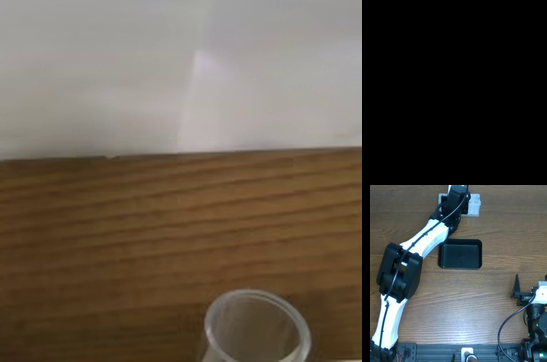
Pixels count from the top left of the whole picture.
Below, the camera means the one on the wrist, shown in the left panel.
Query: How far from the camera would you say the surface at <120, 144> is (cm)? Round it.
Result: That's 28 centimetres.
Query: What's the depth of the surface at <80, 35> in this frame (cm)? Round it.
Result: It's 23 centimetres away.
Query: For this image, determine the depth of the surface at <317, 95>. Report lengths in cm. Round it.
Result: The surface at <317, 95> sits about 28 centimetres away.
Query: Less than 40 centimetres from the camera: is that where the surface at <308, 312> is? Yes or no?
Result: yes
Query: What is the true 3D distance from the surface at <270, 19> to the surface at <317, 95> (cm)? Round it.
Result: Around 5 centimetres.
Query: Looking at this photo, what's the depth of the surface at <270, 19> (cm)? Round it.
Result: 24 centimetres.
